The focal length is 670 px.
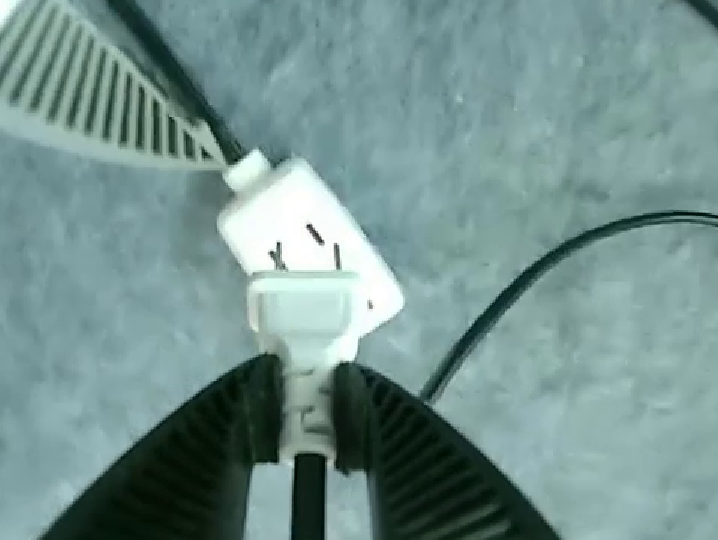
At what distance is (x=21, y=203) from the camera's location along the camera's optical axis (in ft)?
0.59

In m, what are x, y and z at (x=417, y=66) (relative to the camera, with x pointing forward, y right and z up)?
(0.176, 0.015, 0.053)

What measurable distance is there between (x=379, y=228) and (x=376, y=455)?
97mm

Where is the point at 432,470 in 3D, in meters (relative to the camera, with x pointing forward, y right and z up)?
(0.097, 0.010, -0.028)

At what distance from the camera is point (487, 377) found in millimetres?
214

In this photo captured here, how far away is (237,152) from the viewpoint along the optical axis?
7.02 inches

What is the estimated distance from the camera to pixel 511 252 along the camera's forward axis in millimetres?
199

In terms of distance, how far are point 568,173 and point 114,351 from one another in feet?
0.46

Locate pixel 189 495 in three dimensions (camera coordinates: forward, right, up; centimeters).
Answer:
(9.2, -2.3, -3.0)

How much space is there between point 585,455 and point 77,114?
19.5cm

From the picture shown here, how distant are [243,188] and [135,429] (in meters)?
0.09

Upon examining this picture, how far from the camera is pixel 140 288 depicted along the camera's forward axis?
19.1 centimetres

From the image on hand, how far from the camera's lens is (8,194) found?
17.7 centimetres

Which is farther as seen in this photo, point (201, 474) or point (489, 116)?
point (489, 116)

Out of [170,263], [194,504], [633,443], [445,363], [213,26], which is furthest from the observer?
[633,443]

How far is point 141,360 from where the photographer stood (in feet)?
0.66

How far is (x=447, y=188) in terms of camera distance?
0.621 feet

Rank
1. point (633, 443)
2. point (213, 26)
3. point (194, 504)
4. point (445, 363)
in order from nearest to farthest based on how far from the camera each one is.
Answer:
point (194, 504) < point (213, 26) < point (445, 363) < point (633, 443)

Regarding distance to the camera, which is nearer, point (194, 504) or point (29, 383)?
point (194, 504)

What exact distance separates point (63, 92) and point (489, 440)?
173mm

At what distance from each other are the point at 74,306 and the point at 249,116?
0.07 m

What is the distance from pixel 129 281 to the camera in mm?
190

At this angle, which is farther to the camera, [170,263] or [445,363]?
[445,363]
